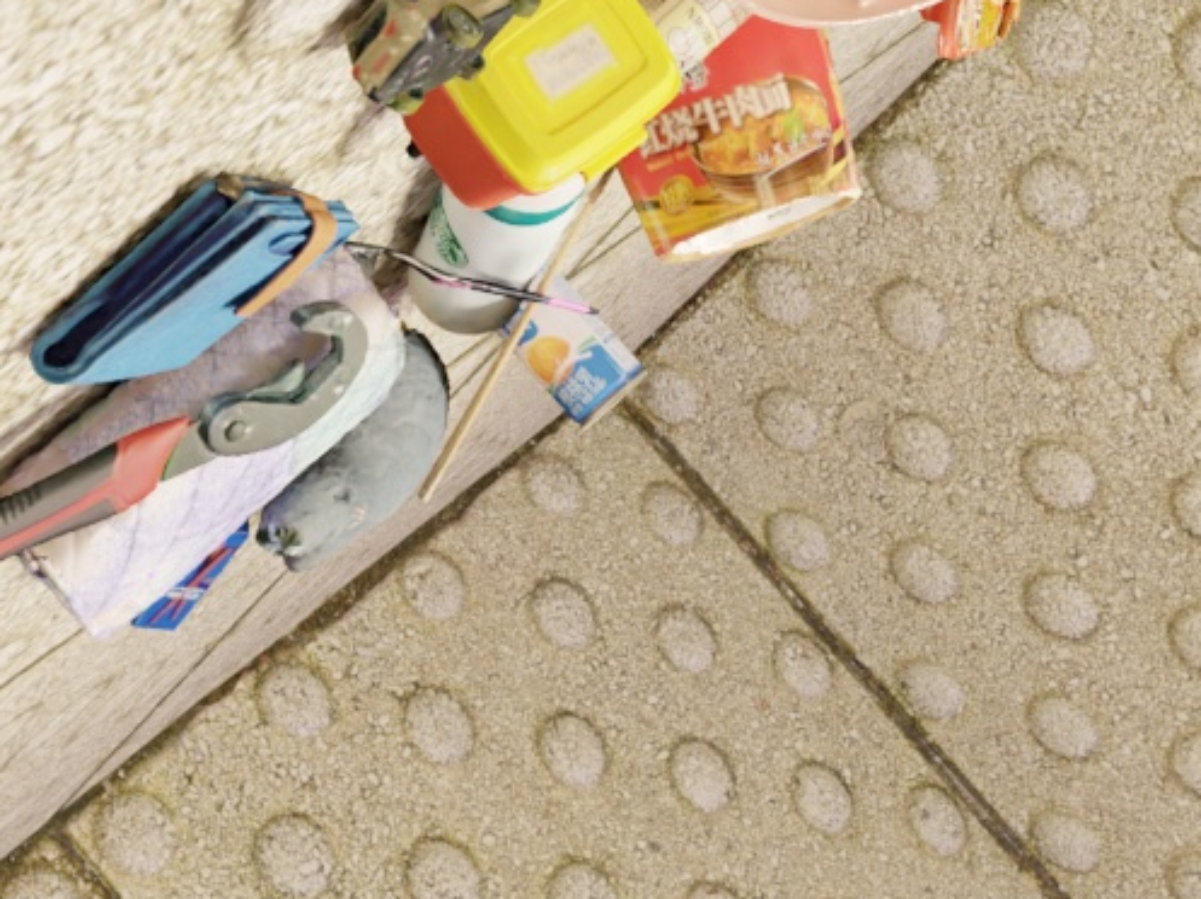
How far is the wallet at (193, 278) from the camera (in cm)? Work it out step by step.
Edges: (51, 384), (303, 192)
Actual size ≈ 12.0 cm
Size in pixels = √((303 − 51)² + (384 − 192)²) = 317 px
Focal length ≈ 2220 px
Depth = focal length × actual size ÷ size in pixels = 2220 × 12.0 ÷ 317 = 84.0 cm
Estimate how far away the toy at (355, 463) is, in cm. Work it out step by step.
Edges: (445, 368), (285, 564)
Actual size ≈ 13.8 cm
Size in pixels = √((445 − 285)² + (564 − 368)²) = 253 px
Depth = focal length × actual size ÷ size in pixels = 2220 × 13.8 ÷ 253 = 121.1 cm
